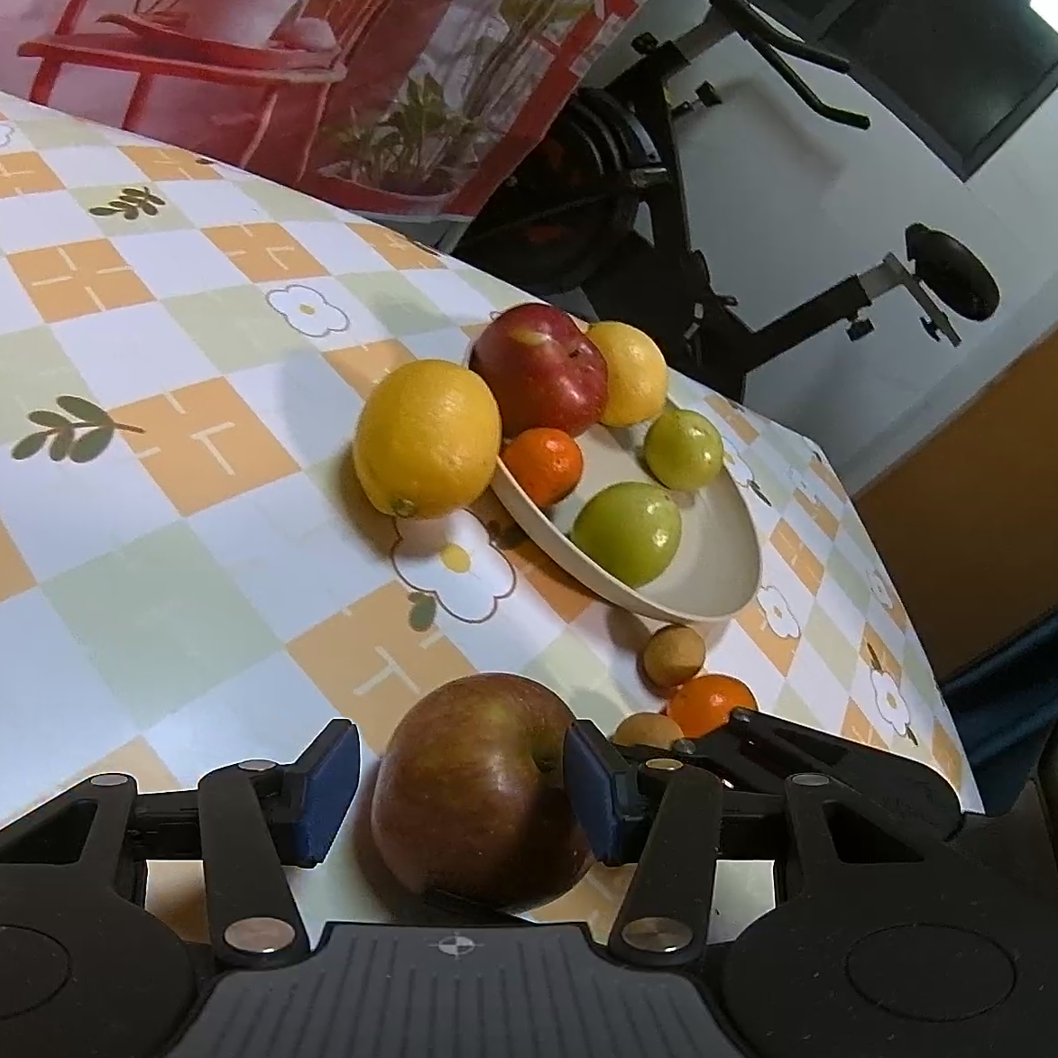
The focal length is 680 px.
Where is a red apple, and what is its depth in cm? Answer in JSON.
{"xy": [544, 372], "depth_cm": 28.3}
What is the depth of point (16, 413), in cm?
19.5
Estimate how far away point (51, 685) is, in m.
0.160
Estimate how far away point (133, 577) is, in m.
0.191
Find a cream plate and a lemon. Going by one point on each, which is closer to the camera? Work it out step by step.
Cream plate: pixel (714, 575), depth ≈ 34.8 cm
Lemon: pixel (428, 429), depth ≈ 22.7 cm
Compare the depths: 22.7 < 34.8
Closer: lemon
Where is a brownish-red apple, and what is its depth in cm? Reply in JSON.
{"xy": [469, 800], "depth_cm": 14.5}
